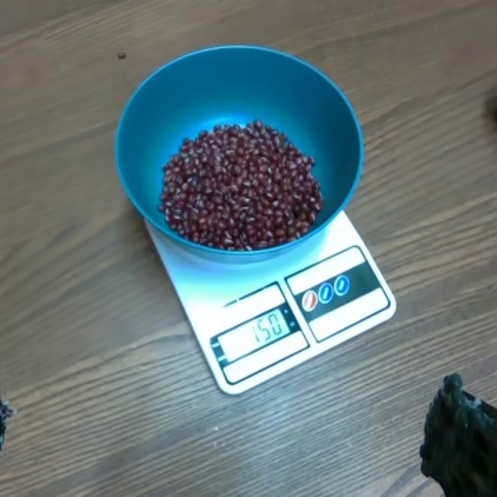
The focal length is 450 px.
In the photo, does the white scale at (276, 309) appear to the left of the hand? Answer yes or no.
No
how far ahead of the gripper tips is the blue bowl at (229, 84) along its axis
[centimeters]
31 centimeters
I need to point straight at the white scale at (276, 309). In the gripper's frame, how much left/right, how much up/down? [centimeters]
Right by 4 centimeters and down by 12 centimeters
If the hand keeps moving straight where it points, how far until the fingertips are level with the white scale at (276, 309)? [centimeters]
22 centimeters
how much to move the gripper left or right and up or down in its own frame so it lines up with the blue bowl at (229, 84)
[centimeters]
Right by 1 centimeter and up by 3 centimeters
